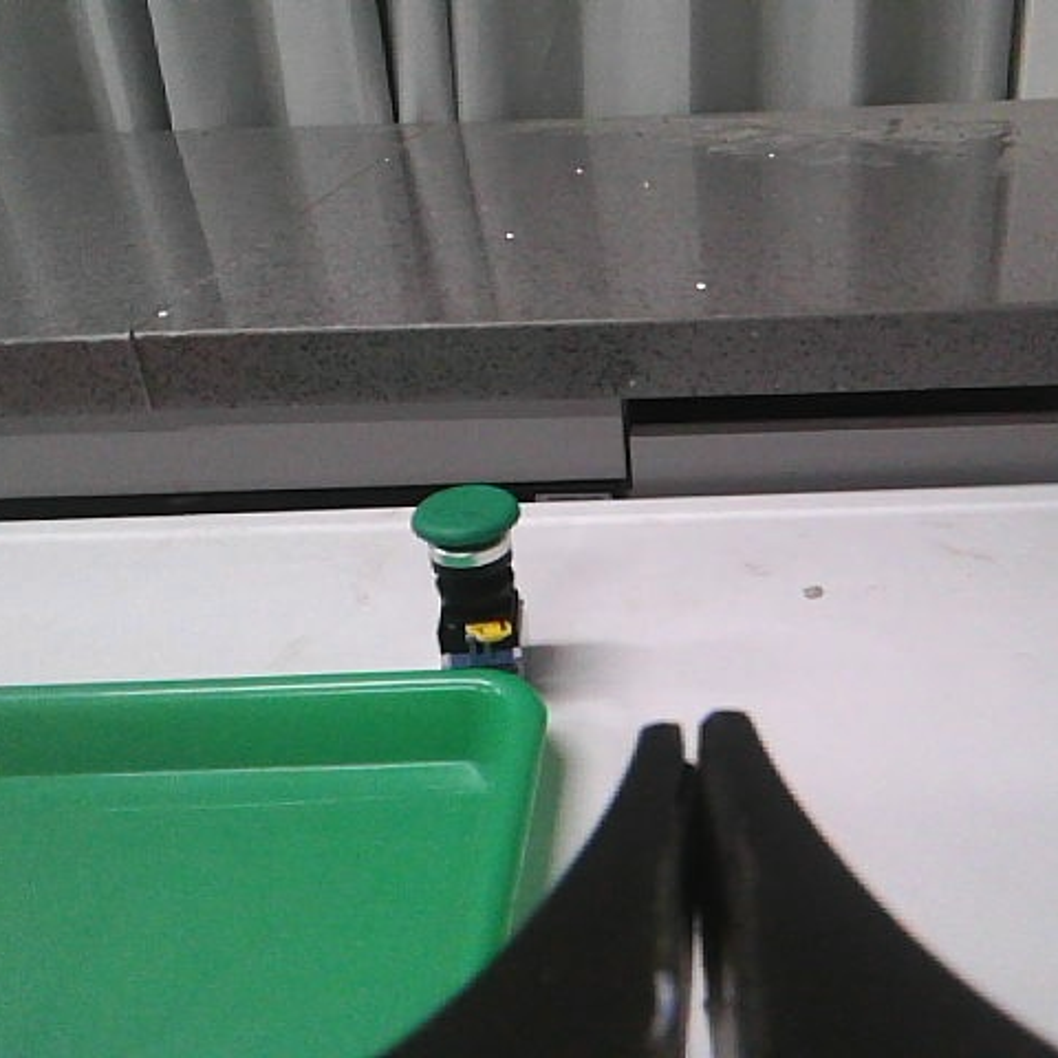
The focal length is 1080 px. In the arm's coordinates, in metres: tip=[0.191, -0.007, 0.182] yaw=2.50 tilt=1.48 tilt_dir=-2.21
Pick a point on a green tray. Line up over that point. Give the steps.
Green tray: at (239, 865)
Where the gripper would land: below the picture
Offset right in the picture ~ -0.154 m
Offset up in the picture ~ 0.172 m
Picture right, in the arm's axes = (cos(yaw), sin(yaw)) = (cos(2.50), sin(2.50)) = (-0.801, 0.598)
Picture up, in the arm's axes = (-sin(yaw), cos(yaw)) = (-0.598, -0.801)
Move = offset right * picture right + offset up * picture up = -0.154 * (-0.801, 0.598) + 0.172 * (-0.598, -0.801) = (0.020, -0.230) m
New position = tip + move = (0.191, -0.007) + (0.020, -0.230) = (0.211, -0.237) m
Distance to move = sqrt(0.020**2 + (-0.230)**2) = 0.231 m
Lined up to begin with (within 0.02 m)? 0.231 >= 0.02, so no
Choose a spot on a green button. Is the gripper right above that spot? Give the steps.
Green button: at (468, 516)
Where the gripper would land: below the picture
Offset right in the picture ~ -0.087 m
Offset up in the picture ~ 0.256 m
Picture right, in the arm's axes = (cos(yaw), sin(yaw)) = (cos(2.50), sin(2.50)) = (-0.801, 0.598)
Picture up, in the arm's axes = (-sin(yaw), cos(yaw)) = (-0.598, -0.801)
Move = offset right * picture right + offset up * picture up = -0.087 * (-0.801, 0.598) + 0.256 * (-0.598, -0.801) = (-0.083, -0.257) m
New position = tip + move = (0.191, -0.007) + (-0.083, -0.257) = (0.108, -0.264) m
Distance to move = sqrt((-0.083)**2 + (-0.257)**2) = 0.270 m
Lined up (within 0.02 m)? 0.270 >= 0.02, so no
